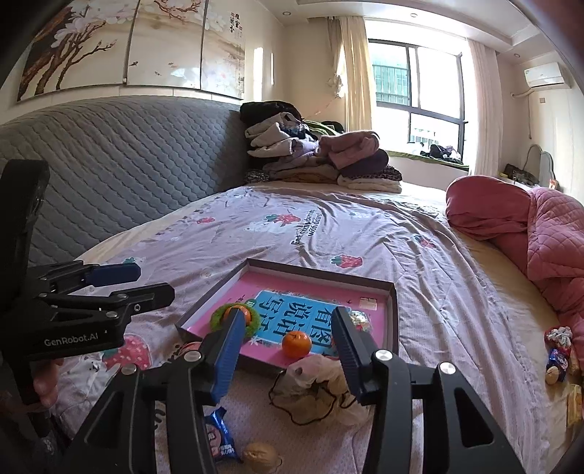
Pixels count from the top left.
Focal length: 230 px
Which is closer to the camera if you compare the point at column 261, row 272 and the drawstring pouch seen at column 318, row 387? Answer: The drawstring pouch seen at column 318, row 387
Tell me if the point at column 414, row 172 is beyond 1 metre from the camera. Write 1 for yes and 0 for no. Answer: 1
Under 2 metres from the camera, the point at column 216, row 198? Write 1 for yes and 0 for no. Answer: 1
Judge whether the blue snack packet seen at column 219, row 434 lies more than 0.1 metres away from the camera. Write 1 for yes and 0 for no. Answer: 1
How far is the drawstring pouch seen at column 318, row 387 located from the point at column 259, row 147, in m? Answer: Roughly 1.41 metres
